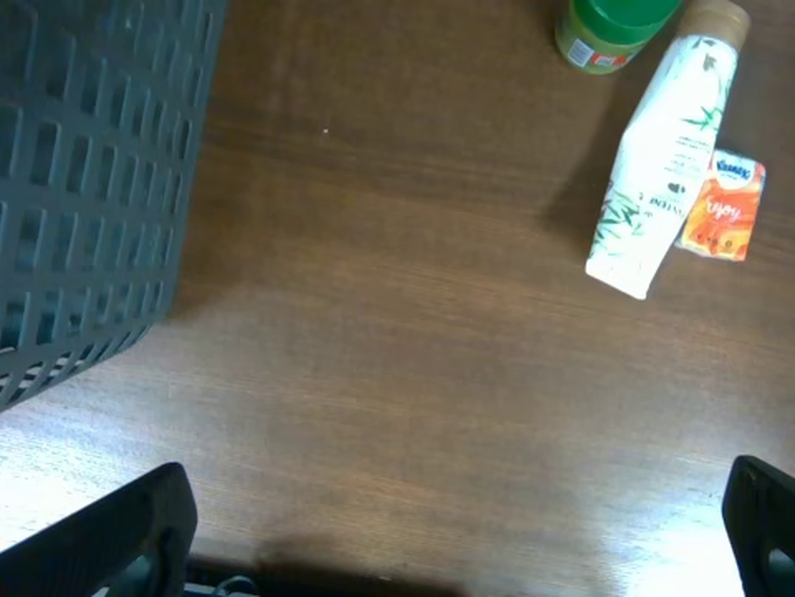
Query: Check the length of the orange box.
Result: approximately 0.077 m
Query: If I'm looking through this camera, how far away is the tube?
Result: approximately 0.385 m
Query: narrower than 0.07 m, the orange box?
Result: yes
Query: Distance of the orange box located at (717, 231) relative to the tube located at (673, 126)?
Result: approximately 0.084 m
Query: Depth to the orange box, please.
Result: approximately 0.400 m
